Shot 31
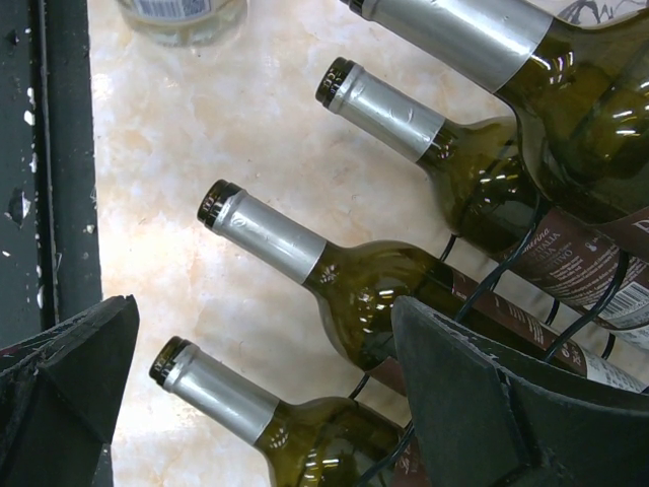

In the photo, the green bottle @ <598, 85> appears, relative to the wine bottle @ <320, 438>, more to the right.
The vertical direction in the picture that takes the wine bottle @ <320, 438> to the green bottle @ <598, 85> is up.
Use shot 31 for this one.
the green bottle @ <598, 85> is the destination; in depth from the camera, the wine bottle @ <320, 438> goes closer
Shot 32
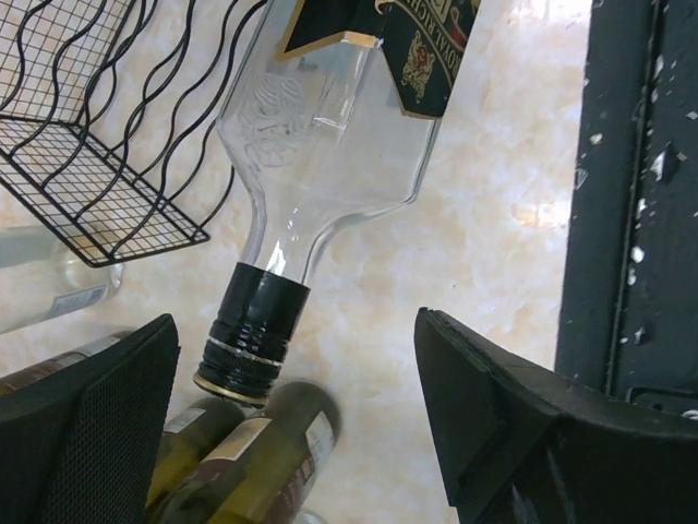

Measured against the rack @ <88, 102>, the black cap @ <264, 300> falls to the right in the image.
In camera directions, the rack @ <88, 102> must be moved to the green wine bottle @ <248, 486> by 19 cm to the right, 31 cm down and 18 cm back.
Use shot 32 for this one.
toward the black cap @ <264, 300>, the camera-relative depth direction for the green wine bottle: closer
